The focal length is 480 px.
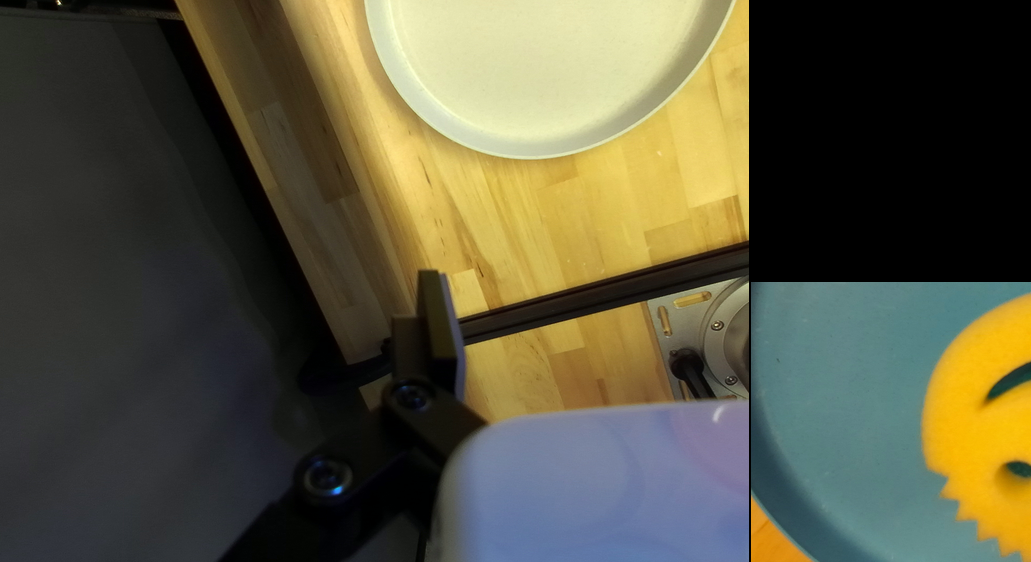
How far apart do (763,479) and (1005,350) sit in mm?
157

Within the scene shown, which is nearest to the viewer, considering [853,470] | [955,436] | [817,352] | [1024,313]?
[1024,313]

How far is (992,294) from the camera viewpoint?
0.648 ft

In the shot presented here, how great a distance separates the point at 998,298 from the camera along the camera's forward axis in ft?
0.65

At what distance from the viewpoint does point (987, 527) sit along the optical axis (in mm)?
180

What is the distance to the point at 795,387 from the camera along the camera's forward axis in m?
0.25

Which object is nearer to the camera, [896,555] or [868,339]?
[868,339]

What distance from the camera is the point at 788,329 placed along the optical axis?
235 millimetres

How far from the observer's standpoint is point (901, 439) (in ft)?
0.79

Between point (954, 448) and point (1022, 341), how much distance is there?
0.04 m

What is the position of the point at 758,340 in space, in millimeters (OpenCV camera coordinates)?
(-59, -37, 241)

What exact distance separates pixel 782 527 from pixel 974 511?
0.12 meters

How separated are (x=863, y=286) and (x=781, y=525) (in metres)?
0.13

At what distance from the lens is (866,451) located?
249 millimetres

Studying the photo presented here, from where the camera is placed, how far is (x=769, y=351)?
0.24m

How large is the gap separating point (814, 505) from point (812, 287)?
113 millimetres

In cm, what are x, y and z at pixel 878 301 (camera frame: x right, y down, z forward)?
(-0.4, -5.2, 21.6)

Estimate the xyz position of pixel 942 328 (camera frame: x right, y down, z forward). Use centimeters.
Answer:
(2.3, -4.0, 21.0)

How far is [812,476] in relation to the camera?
26.5 centimetres

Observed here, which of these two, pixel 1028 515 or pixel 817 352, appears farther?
pixel 817 352

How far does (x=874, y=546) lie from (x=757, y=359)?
0.11 metres

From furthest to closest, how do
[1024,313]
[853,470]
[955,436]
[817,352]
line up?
[853,470]
[817,352]
[955,436]
[1024,313]

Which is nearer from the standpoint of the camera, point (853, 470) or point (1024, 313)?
point (1024, 313)
